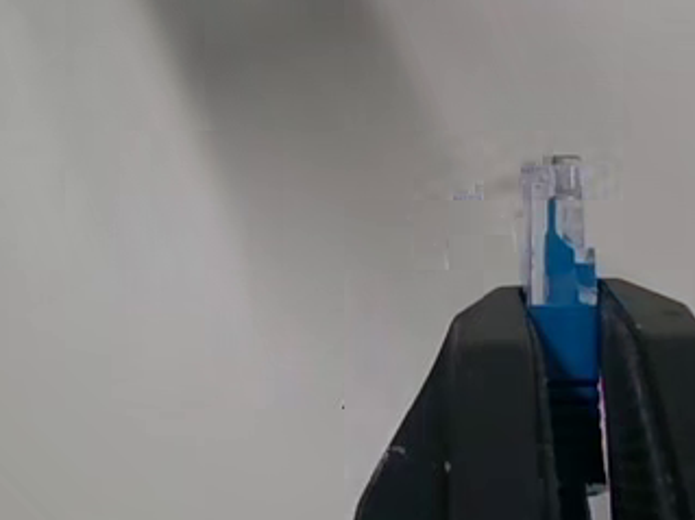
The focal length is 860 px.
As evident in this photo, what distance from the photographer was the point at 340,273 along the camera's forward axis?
166 millimetres

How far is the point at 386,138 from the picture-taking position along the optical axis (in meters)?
0.178

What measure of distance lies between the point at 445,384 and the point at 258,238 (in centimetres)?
10.3

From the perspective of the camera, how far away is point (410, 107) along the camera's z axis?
180 mm

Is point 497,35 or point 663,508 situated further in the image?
point 497,35

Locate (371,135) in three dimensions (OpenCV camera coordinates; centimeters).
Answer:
(0.5, -2.6, 17.9)

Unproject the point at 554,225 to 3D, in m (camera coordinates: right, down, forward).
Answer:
(0.023, -0.004, 0.096)

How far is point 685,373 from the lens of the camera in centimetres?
7.1

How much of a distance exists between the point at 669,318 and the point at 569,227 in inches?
0.79

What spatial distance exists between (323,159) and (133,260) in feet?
0.140

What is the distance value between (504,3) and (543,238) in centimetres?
10.7

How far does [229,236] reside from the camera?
176mm

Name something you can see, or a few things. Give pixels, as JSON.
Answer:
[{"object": "blue Ethernet cable", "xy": [565, 283]}]

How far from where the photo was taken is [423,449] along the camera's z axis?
0.070 metres

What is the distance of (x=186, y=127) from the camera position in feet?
0.629

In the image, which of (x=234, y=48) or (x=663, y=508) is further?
(x=234, y=48)

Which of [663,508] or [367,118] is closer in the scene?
[663,508]

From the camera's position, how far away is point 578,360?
0.292 ft
